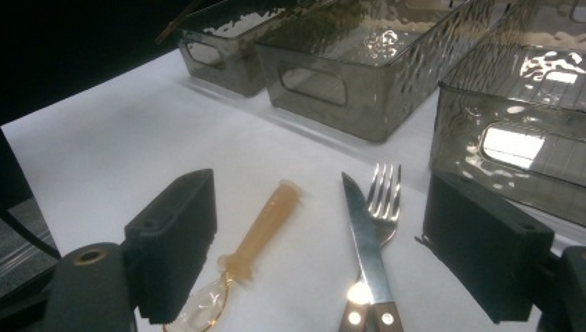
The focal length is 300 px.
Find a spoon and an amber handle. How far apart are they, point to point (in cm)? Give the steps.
Spoon: at (203, 306), depth ≈ 19.1 cm
Amber handle: at (281, 204), depth ≈ 23.0 cm
Offset in the image plane ≈ 7.7 cm
Depth offset = 23.0 - 19.1 = 3.9 cm
Distance = √(offset in the image plane² + depth offset²) = √(7.7² + 3.9²) = 8.6 cm
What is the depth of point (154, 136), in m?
0.354
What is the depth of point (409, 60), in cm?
24.7
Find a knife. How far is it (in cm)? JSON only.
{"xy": [375, 305], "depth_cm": 16.5}
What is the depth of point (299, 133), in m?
0.309
